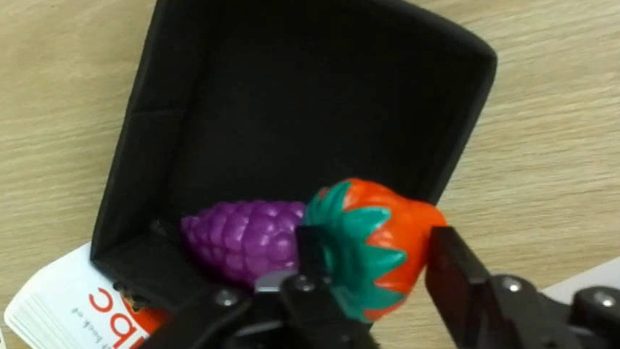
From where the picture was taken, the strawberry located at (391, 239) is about 15.5 cm away.
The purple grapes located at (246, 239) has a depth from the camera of 24.3 cm.
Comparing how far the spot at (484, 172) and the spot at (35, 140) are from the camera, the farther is the spot at (35, 140).
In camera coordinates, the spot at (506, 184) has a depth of 26.7 cm.
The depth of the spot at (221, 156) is 29.5 cm.
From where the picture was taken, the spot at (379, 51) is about 26.4 cm away.
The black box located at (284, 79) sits 27.8 cm from the camera.
